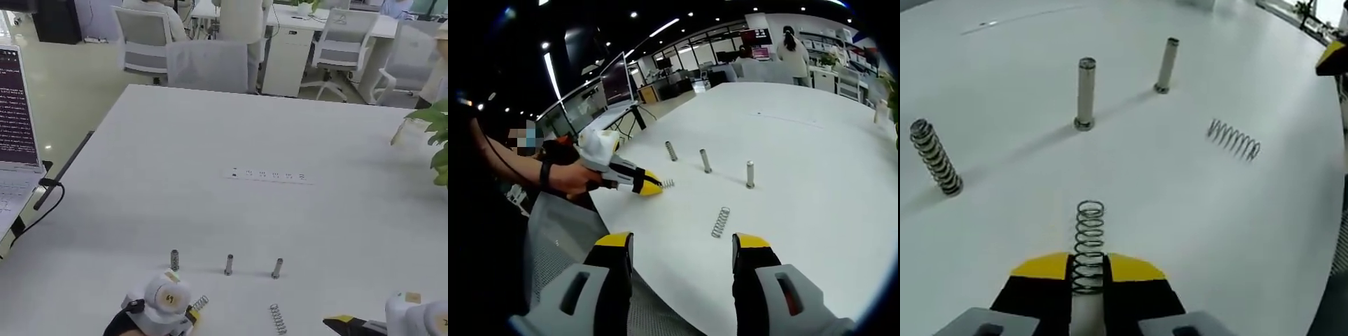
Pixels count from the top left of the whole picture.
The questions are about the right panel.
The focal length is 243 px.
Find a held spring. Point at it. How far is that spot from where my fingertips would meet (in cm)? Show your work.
Where the fingertips would meet: pixel (1099, 257), depth ~ 11.6 cm
Held spring: pixel (1089, 242), depth ~ 13.2 cm
Forward = object depth - fingertip depth = 13.2 - 11.6 = 1.6 cm
Right of the fingertips ~ -0.5 cm
Down from the fingertips ~ -0.2 cm
Distance = sqrt(forward**2 + right**2 + down**2) = sqrt(1.6**2 + (-0.5)**2 + (-0.2)**2) = 1.7 cm
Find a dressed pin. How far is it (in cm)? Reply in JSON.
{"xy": [936, 156], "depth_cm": 12.0}
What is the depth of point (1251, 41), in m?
0.461
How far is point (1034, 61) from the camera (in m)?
0.279
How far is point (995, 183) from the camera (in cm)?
15.5
